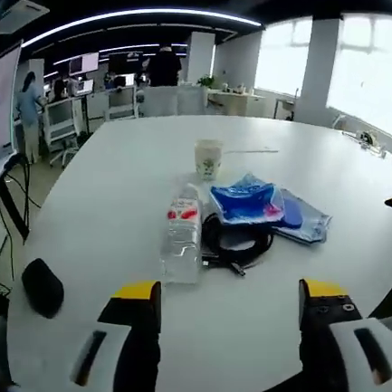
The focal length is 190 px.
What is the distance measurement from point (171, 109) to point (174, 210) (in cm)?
113.1

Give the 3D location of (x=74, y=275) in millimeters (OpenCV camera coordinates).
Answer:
(-190, 115, 229)

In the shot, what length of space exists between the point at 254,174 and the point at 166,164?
24.2cm

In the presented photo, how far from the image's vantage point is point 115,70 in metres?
2.555

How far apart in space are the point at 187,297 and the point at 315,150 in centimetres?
80.2

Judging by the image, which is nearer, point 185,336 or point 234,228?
point 185,336

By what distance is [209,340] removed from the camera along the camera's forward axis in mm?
168

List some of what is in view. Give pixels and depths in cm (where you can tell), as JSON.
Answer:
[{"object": "paper cup", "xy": [206, 159], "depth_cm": 41.6}, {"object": "black coiled cable", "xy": [234, 243]}, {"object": "clear water bottle", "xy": [181, 238]}, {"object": "round white table", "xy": [115, 173], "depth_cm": 47.4}]

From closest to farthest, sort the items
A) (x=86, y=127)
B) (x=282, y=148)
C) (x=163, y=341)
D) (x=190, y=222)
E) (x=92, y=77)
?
1. (x=163, y=341)
2. (x=190, y=222)
3. (x=282, y=148)
4. (x=92, y=77)
5. (x=86, y=127)

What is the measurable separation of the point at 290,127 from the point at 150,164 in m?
0.916

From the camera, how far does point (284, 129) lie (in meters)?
0.972

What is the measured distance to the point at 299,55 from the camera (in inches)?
96.54

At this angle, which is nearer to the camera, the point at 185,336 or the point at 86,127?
the point at 185,336

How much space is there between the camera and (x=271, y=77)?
3370mm

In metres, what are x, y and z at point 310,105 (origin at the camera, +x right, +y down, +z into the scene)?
(1.792, -1.515, 2.454)

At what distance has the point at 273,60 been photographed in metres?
3.137

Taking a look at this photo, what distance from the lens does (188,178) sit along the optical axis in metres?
0.454

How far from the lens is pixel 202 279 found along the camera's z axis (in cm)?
23.9
